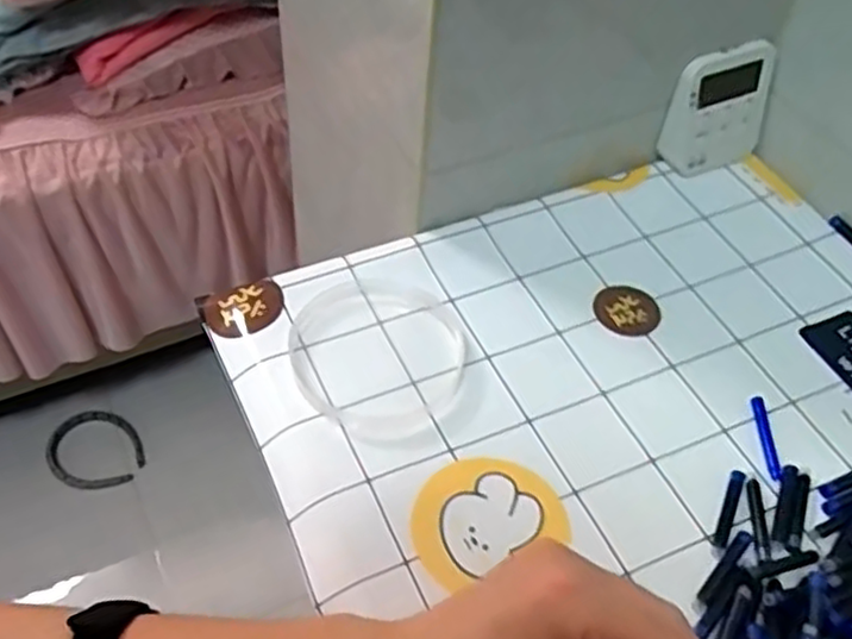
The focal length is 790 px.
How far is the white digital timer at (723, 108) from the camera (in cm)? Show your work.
Edge pixels: (740, 45), (700, 173)
Actual size ≈ 9.3 cm
Apparent size = √((740 - 700)² + (173 - 45)²) = 134 px
Distance = focal length × actual size / apparent size = 790 × 9.3 / 134 = 54.8 cm
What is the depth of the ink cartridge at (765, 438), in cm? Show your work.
Edge pixels: (755, 396), (777, 482)
Actual size ≈ 4.9 cm
Apparent size = √((777 - 755)² + (482 - 396)²) = 89 px
Distance = focal length × actual size / apparent size = 790 × 4.9 / 89 = 43.5 cm
